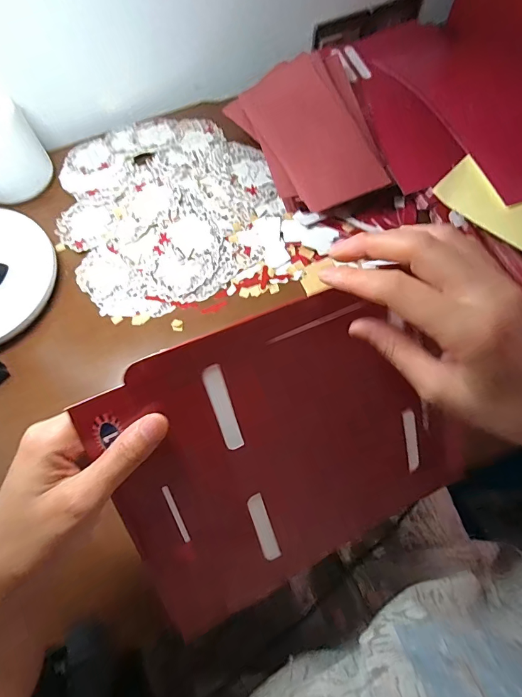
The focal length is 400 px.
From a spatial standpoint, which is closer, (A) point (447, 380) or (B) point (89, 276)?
(A) point (447, 380)

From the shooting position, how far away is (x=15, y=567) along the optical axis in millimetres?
185

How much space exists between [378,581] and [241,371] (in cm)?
32.2

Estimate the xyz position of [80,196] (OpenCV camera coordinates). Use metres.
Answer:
(-0.209, -0.176, 0.467)

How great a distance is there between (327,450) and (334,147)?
322 mm

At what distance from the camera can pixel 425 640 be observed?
28.7 centimetres

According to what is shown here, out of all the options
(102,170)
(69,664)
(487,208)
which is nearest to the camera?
(69,664)

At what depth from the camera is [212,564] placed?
10.40 inches

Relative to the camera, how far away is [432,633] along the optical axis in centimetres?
29.4

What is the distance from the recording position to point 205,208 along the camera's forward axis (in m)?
0.445

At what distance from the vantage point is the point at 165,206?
17.43 inches

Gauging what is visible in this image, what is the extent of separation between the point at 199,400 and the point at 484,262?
16.4 cm

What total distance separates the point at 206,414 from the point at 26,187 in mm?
396

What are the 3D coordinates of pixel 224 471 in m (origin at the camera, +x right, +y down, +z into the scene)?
(-0.022, 0.077, 0.251)

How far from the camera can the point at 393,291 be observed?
19.3 cm

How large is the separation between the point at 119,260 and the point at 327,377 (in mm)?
276

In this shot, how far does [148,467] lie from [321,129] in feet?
1.290

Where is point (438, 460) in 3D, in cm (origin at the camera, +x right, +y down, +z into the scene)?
(14.3, 9.0, 32.6)

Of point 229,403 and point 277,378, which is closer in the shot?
point 229,403

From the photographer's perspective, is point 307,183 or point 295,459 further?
point 307,183

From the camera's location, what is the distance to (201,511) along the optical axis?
252mm

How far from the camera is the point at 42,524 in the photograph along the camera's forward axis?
18.8 cm

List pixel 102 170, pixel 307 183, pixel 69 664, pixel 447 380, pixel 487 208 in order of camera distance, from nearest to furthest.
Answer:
pixel 447 380
pixel 69 664
pixel 487 208
pixel 307 183
pixel 102 170
